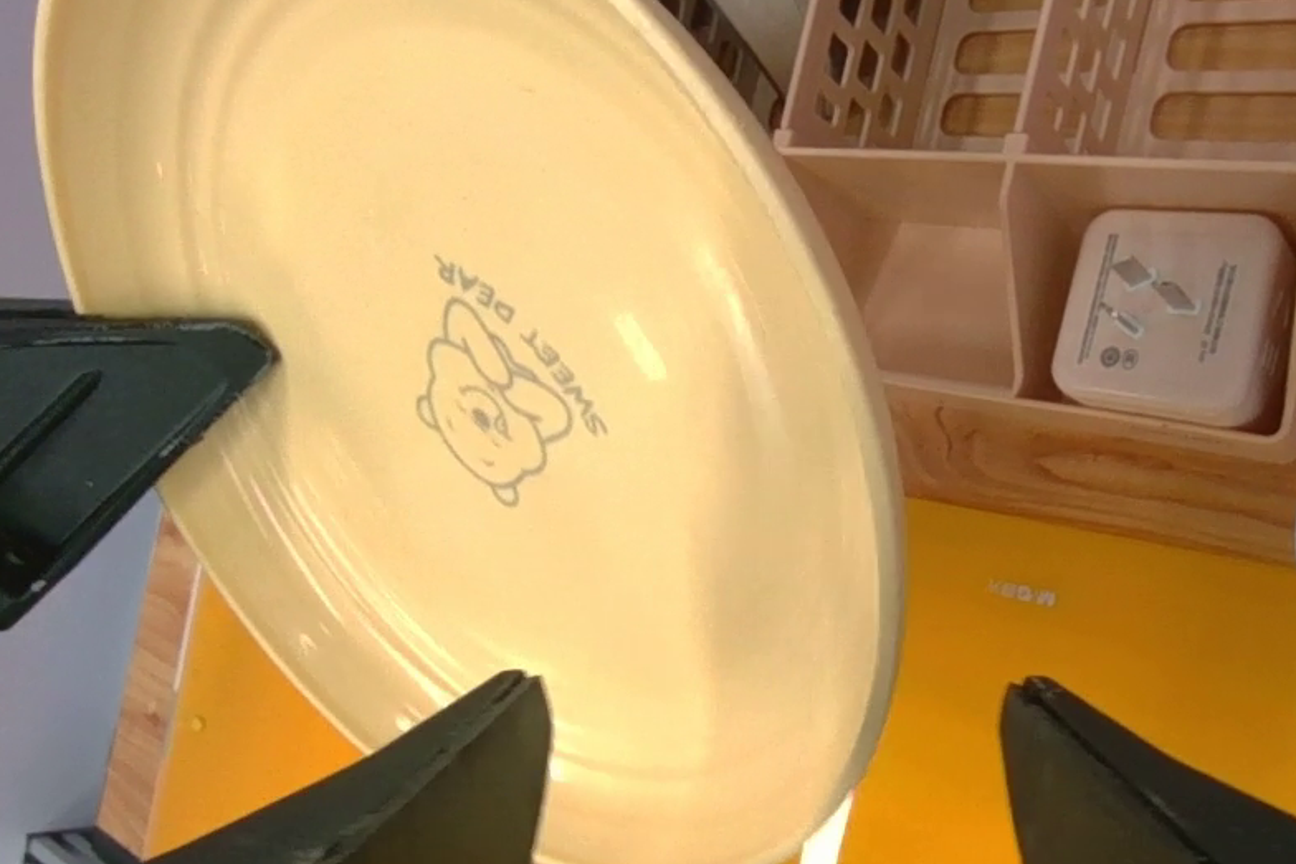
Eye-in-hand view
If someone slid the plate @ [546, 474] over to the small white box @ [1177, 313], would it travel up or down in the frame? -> up
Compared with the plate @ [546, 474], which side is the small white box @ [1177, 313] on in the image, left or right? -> right
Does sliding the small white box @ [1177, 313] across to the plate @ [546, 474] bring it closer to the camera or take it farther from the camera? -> closer
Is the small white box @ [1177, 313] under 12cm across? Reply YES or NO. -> YES
